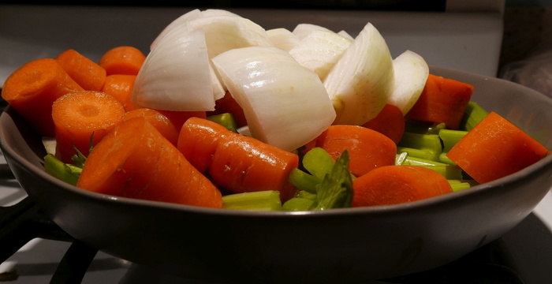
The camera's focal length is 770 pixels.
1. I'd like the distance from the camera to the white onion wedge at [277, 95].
38.1 cm
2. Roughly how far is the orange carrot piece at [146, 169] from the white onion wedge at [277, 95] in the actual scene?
8.4 cm
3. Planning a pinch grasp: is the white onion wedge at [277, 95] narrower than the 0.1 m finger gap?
yep
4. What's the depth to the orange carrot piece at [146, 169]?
33.0 cm
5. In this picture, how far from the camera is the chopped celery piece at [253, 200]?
35.4 cm
